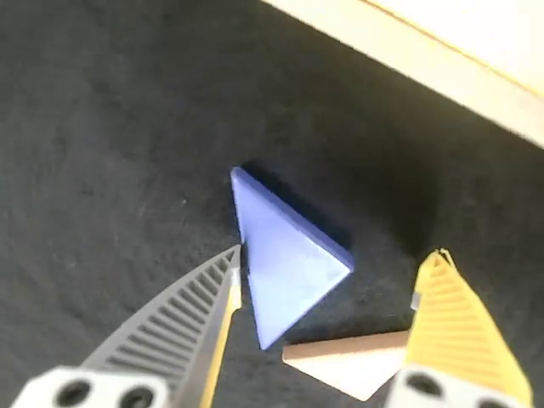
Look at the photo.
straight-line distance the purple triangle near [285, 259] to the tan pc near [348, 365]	5.0 cm
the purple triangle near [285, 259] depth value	12.0 cm
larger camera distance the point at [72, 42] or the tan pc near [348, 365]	the tan pc near [348, 365]
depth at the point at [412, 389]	7.1 cm
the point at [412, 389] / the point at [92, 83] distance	11.2 cm
